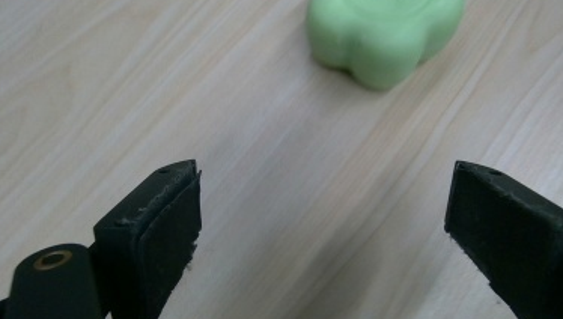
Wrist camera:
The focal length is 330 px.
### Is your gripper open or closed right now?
My gripper is open.

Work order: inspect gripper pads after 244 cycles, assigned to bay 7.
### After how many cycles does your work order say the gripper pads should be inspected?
The gripper pads should be inspected after 244 cycles.

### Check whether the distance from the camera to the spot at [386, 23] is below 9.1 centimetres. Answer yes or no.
No.

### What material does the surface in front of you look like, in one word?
Wood

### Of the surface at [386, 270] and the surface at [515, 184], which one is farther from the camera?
The surface at [386, 270].

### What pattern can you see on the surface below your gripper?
It has a pale, streaky grain pattern running diagonally.

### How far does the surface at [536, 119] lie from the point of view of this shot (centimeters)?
14 centimetres.

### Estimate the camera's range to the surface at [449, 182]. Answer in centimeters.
14 centimetres.

